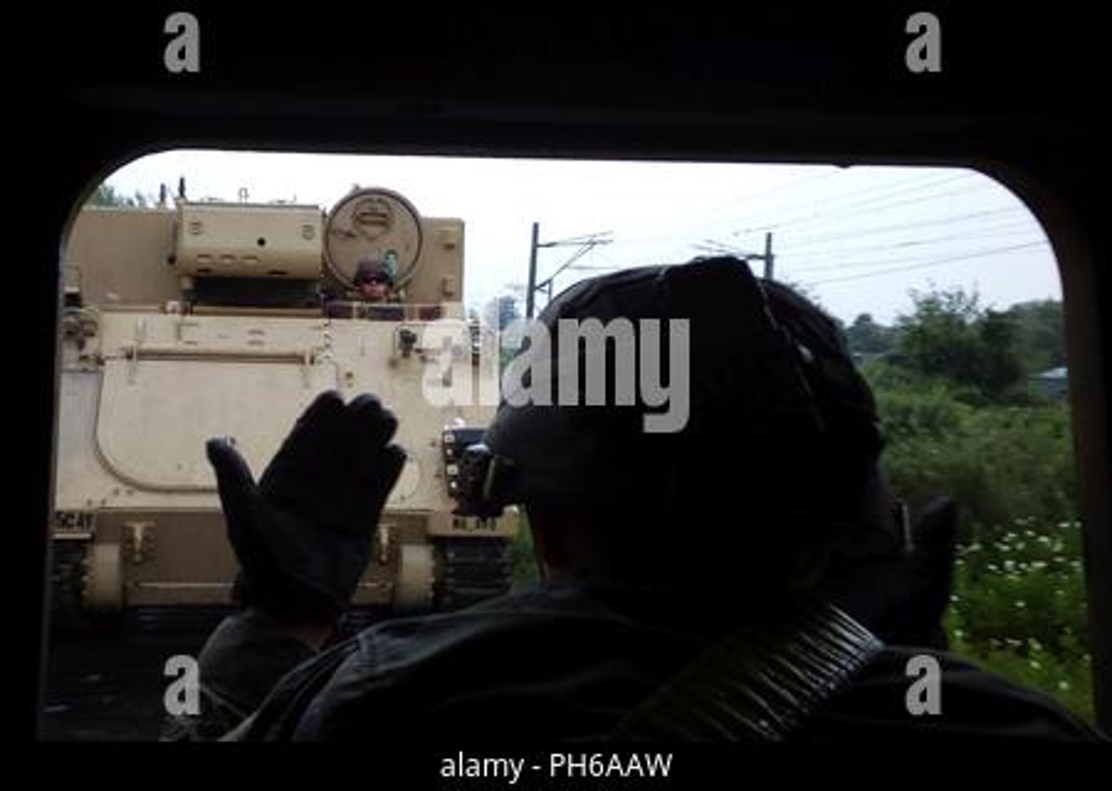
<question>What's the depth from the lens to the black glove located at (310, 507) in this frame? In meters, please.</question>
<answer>I'd estimate 1.55 meters.</answer>
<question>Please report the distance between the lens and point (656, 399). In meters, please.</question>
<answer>Around 1.35 meters.</answer>
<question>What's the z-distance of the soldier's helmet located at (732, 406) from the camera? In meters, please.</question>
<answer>About 1.32 meters from the camera.</answer>
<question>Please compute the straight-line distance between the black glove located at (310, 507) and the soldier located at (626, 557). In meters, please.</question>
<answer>approx 0.33 meters</answer>
